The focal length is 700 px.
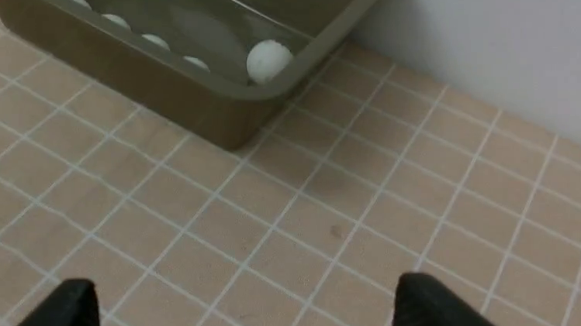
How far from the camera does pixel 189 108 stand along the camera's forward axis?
0.50 m

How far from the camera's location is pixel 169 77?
1.557 ft

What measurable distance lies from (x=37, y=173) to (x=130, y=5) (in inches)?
8.28

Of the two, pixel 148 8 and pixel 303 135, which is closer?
pixel 303 135

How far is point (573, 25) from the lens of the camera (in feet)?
1.77

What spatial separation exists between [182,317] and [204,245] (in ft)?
0.18

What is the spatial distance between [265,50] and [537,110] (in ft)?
0.76

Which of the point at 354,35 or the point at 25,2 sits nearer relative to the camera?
the point at 25,2

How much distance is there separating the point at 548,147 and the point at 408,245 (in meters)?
0.17

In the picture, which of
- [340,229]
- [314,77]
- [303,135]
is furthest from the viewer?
[314,77]

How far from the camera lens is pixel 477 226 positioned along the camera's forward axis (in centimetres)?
51.8

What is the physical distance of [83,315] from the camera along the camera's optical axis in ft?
0.34

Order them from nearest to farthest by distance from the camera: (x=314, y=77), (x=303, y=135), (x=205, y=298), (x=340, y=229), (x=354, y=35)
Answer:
(x=205, y=298) < (x=340, y=229) < (x=303, y=135) < (x=314, y=77) < (x=354, y=35)

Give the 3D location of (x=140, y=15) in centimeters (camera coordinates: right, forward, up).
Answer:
(-13.3, 61.5, 13.2)

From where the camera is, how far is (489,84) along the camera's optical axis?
608mm

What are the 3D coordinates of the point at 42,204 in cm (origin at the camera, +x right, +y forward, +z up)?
(-16.7, 46.4, -2.9)

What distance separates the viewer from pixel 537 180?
56.0 centimetres

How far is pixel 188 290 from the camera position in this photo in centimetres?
44.0

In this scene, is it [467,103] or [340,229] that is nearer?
[340,229]

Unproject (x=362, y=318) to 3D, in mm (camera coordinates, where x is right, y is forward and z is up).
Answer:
(45, 450, -98)

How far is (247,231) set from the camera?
1.571 ft

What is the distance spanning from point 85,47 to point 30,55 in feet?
0.24

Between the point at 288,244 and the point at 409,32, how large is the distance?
0.24 meters
